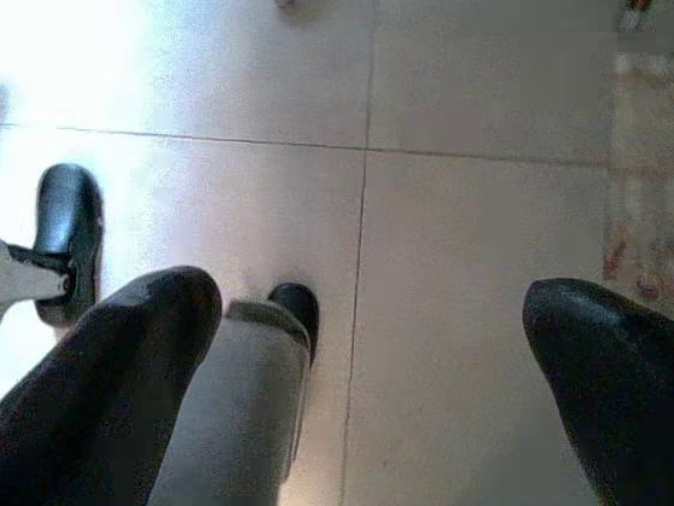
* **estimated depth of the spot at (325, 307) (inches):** 24.1
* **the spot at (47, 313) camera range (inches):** 23.3
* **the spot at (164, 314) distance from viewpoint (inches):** 3.1
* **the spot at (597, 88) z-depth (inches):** 23.7
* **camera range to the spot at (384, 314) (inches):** 24.2
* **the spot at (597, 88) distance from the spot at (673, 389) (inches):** 25.5
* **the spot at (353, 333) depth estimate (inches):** 24.2
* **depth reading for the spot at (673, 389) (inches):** 2.5
